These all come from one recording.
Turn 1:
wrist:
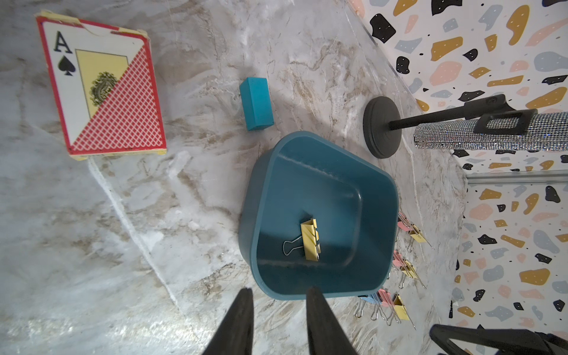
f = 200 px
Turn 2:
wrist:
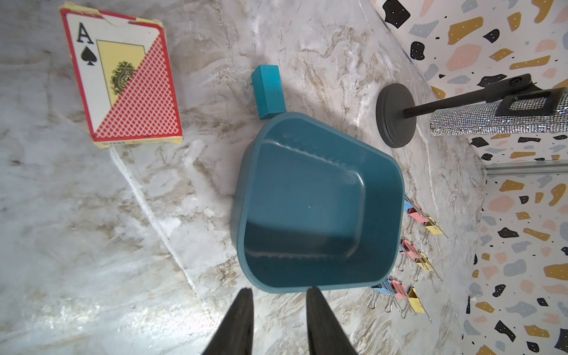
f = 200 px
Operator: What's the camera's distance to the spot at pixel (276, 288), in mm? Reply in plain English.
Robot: 184 millimetres or so.
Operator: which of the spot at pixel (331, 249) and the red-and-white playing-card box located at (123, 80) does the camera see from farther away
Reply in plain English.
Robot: The spot at pixel (331, 249) sits farther back.
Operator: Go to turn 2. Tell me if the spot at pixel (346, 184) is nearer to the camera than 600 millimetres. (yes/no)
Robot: yes
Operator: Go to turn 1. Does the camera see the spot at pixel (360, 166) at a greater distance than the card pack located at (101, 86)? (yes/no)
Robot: yes
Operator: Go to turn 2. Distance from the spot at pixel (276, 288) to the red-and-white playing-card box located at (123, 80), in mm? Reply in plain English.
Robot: They're about 211 millimetres apart.
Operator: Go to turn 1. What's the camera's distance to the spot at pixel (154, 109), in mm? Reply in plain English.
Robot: It's 175 millimetres away.
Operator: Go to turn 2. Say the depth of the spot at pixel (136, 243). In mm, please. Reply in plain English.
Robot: Around 184 millimetres.
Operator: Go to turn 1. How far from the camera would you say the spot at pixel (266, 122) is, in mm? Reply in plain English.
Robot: 230 millimetres or so.
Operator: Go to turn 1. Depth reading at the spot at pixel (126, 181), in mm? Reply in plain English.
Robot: Estimated at 180 millimetres.
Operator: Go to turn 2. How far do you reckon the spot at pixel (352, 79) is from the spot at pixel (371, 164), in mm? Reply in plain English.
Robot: approx 141 millimetres
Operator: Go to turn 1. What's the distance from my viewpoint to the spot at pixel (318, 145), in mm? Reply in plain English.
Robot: It's about 234 millimetres away.
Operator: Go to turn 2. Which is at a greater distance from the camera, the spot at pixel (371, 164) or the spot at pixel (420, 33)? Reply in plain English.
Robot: The more distant is the spot at pixel (420, 33).
